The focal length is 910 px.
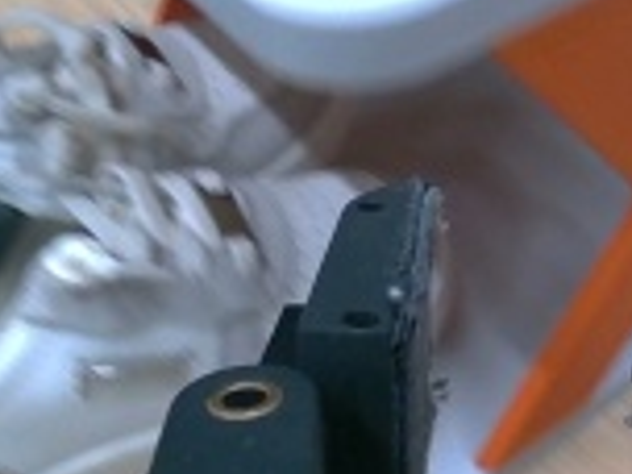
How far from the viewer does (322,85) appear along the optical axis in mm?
140

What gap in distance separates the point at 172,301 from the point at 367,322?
163mm

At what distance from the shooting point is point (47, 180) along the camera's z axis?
0.232 m

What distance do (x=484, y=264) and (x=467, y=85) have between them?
9.8 centimetres

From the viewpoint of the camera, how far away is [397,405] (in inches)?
2.50

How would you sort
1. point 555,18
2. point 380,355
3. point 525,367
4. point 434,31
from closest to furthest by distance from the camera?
point 380,355 → point 434,31 → point 555,18 → point 525,367

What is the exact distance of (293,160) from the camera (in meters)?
0.268

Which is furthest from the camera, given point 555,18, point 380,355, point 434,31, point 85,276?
point 85,276

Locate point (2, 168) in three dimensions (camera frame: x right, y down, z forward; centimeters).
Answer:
(-7.5, -1.7, 23.6)

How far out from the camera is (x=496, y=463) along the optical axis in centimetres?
24.7

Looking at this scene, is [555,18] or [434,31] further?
[555,18]

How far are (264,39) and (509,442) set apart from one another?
5.78 inches

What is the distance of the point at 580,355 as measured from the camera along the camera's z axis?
236mm

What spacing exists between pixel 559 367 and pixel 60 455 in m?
0.125

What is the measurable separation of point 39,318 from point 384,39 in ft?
0.389

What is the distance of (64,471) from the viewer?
0.228 meters

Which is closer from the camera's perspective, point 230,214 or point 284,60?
point 284,60

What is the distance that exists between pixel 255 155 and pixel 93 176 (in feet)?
0.155

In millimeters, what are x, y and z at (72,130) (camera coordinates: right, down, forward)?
(-58, -26, 235)

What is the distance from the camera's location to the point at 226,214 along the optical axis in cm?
23.5

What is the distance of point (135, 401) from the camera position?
0.228 metres

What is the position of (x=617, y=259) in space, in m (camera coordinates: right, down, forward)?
(0.076, 0.006, 0.219)

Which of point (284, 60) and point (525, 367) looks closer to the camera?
point (284, 60)
